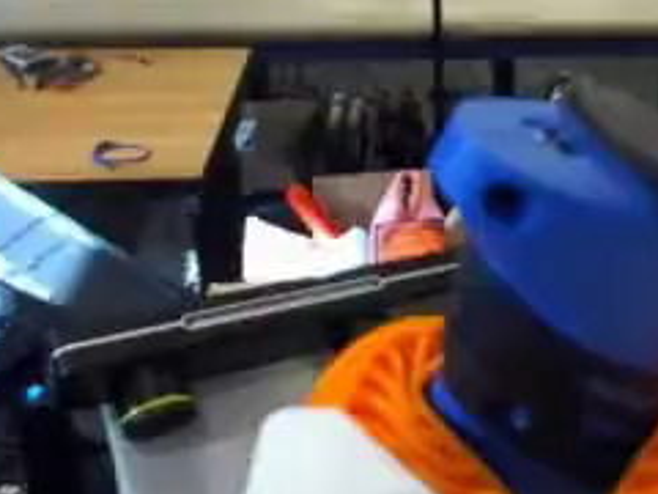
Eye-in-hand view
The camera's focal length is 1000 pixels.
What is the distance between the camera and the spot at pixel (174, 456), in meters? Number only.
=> 0.281
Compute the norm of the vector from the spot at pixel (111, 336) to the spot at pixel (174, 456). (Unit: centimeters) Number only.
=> 3.9
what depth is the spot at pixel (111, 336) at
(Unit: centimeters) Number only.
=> 29.5
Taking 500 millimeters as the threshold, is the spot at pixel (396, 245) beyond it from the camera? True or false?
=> true
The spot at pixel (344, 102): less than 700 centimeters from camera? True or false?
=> true
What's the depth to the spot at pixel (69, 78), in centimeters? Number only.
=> 196.6
